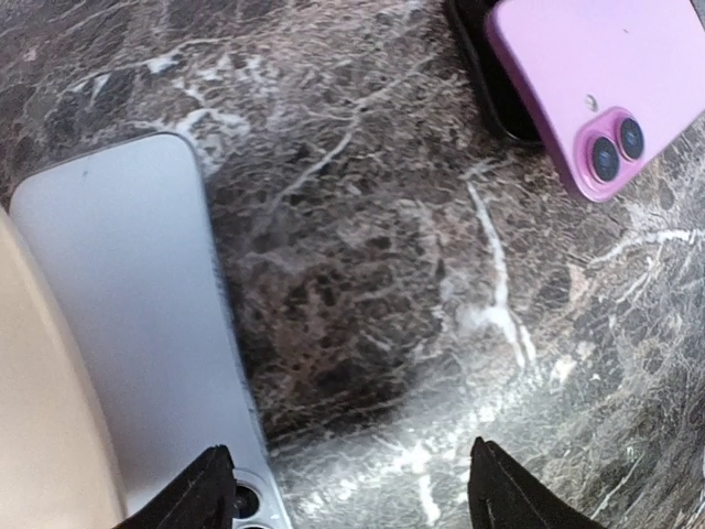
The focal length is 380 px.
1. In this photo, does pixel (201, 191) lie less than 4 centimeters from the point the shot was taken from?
No
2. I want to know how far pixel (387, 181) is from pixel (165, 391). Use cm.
Approx. 9.7 centimeters
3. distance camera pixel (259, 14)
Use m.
Approx. 0.110 meters
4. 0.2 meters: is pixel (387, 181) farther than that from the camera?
No
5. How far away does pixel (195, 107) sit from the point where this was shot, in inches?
Approx. 4.2 inches
